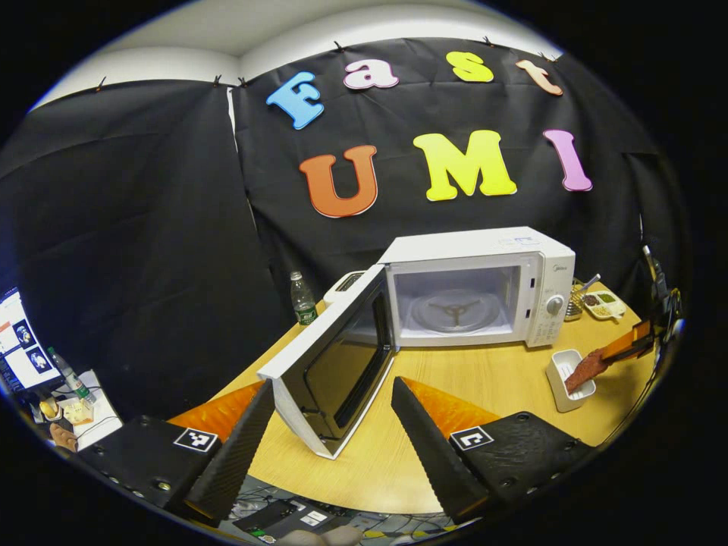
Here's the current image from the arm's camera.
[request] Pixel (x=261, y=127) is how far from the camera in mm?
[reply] 856 millimetres
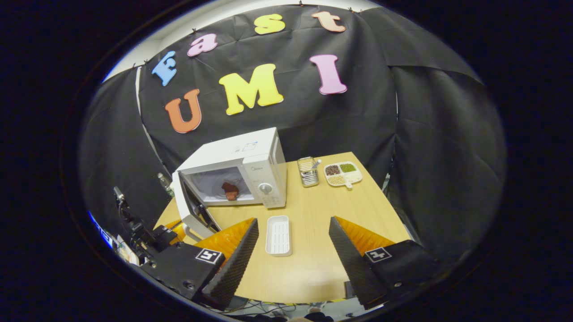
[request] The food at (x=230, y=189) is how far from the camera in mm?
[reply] 594 millimetres
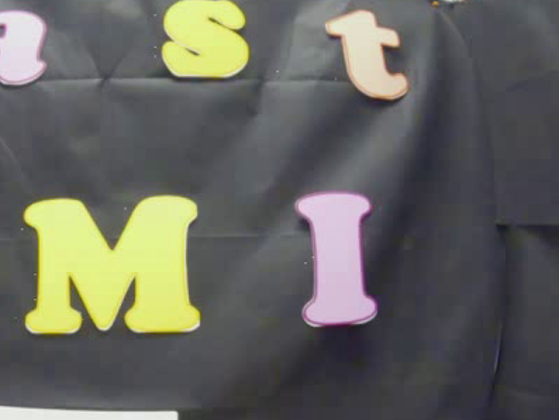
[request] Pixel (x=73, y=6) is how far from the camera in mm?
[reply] 910 millimetres
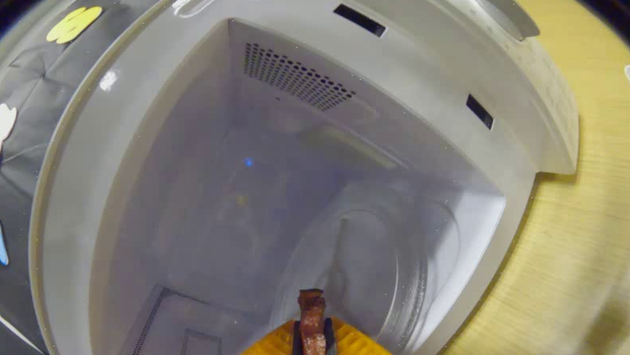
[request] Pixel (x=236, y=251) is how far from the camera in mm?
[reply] 321 millimetres
